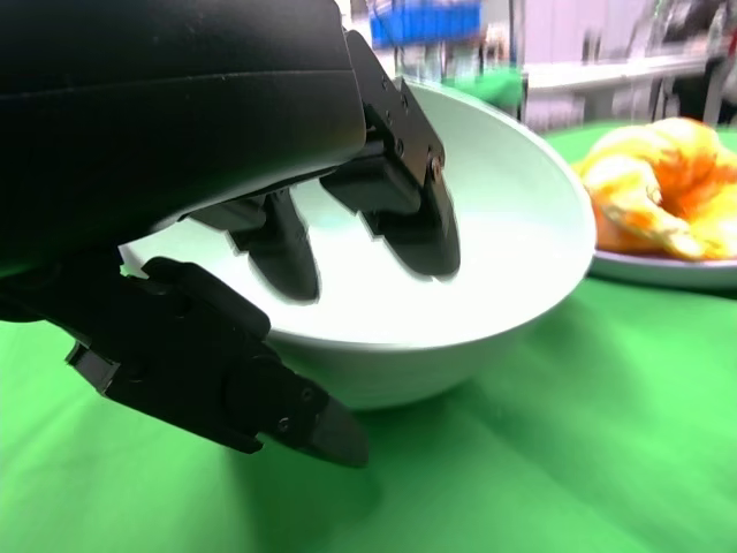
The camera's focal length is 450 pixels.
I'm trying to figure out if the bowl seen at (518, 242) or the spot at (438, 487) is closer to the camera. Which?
spot at (438, 487)

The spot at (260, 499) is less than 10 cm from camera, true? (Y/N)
N.

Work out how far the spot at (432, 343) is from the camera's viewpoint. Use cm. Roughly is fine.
14

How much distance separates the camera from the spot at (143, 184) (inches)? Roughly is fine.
3

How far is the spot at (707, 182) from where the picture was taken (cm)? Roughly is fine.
26

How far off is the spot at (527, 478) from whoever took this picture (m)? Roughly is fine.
0.16

